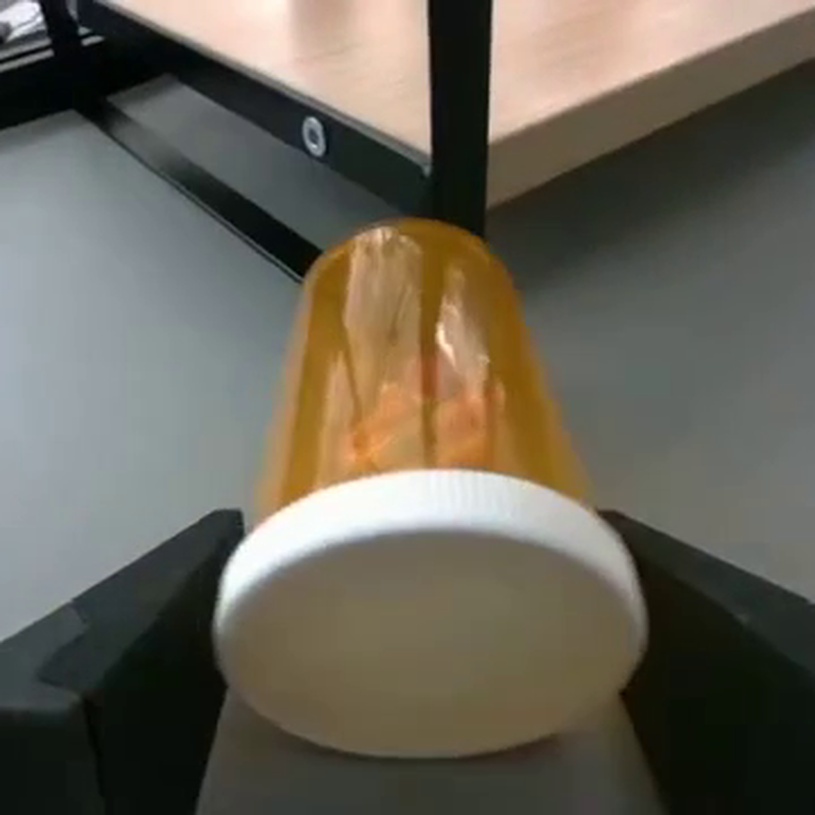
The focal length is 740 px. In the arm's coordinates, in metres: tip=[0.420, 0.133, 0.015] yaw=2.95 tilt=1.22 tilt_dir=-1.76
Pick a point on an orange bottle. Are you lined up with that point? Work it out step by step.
Orange bottle: pixel (399, 388)
Spot straight below the gripper: (418, 541)
Error right in the image ~ -0.004 m
Error up in the image ~ -0.002 m
Image right, in the arm's axes = (cos(yaw), sin(yaw)) = (cos(2.95), sin(2.95)) = (-0.982, 0.190)
Image up, in the arm's axes = (-sin(yaw), cos(yaw)) = (-0.190, -0.982)
Move = error right * image right + error up * image up = -0.004 * (-0.982, 0.190) + (-0.002) * (-0.190, -0.982) = (0.004, 0.001) m
Goal = tip + move = (0.420, 0.133) + (0.004, 0.001) = (0.424, 0.134) m
Length of the move = sqrt(0.004**2 + 0.001**2) = 0.004 m
Lined up (within 0.02 m)? 0.004 < 0.02, so yes
